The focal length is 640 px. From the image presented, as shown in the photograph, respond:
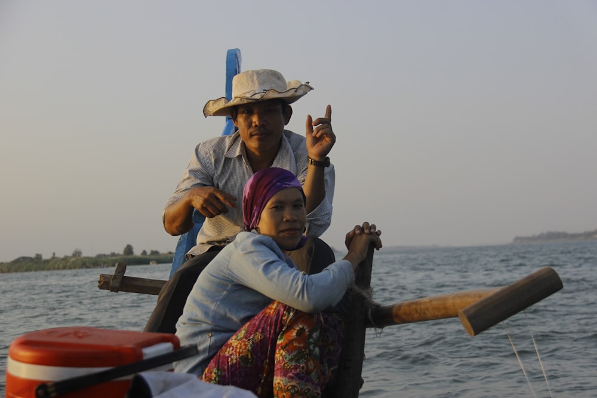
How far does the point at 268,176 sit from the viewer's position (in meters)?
2.38

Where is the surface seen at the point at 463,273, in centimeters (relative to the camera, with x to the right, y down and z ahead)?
(639, 289, 2480)

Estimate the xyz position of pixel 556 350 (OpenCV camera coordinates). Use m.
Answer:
(3.14, 1.84, 7.79)

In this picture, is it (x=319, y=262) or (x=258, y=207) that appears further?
(x=319, y=262)

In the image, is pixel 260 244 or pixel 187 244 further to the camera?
pixel 187 244

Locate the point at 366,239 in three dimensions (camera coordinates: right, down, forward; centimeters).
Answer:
(27, 16, 256)

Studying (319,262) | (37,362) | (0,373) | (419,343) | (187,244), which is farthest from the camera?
(419,343)

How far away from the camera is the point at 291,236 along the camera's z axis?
93.0 inches

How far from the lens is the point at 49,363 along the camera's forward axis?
4.48 feet

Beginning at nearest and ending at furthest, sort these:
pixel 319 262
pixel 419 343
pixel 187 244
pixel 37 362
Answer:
pixel 37 362 < pixel 319 262 < pixel 187 244 < pixel 419 343

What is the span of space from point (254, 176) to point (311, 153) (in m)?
0.55

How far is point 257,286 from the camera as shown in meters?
2.15

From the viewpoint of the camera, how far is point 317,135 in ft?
9.43

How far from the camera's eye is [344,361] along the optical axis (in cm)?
260

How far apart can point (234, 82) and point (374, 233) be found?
3.79ft

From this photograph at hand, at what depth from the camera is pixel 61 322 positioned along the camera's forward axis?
11414mm

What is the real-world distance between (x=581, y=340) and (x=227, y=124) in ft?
19.7

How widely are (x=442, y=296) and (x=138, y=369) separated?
4.11 feet

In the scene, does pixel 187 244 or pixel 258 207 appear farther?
pixel 187 244

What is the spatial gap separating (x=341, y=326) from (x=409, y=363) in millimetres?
4748

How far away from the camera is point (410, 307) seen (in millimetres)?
2426

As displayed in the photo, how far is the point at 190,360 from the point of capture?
2287mm

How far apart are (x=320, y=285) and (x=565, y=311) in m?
10.6
